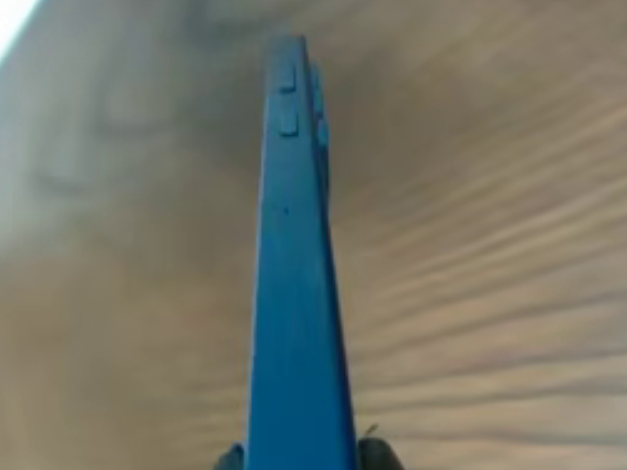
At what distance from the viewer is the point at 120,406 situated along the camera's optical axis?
0.506 m

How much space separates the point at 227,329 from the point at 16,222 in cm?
23.9

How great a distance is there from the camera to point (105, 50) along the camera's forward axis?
0.461m

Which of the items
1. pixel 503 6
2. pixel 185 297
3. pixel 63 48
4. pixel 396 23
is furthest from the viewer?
pixel 63 48

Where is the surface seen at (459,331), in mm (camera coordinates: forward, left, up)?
(315, -56, -37)

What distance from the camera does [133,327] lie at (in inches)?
19.06

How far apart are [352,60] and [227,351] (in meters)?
0.170

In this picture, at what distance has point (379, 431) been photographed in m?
0.352

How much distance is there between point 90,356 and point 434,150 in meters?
0.307

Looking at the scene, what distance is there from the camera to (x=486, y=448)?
0.314m

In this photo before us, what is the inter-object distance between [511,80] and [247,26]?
0.462 ft

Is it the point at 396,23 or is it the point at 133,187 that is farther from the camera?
the point at 133,187

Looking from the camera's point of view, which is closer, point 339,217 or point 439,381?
point 439,381

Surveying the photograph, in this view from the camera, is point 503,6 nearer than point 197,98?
Yes

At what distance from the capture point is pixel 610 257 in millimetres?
268

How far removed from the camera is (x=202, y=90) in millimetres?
403

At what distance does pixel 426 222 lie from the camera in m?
0.318

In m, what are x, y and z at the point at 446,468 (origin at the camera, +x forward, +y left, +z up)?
(0.329, -0.053, -0.094)

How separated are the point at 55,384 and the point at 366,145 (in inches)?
13.33

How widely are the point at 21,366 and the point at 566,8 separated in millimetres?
488

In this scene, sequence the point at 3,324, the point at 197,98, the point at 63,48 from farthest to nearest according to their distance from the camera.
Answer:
1. the point at 3,324
2. the point at 63,48
3. the point at 197,98

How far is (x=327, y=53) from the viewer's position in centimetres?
34.2

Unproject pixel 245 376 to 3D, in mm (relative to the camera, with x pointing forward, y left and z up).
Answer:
(414, 35, -72)
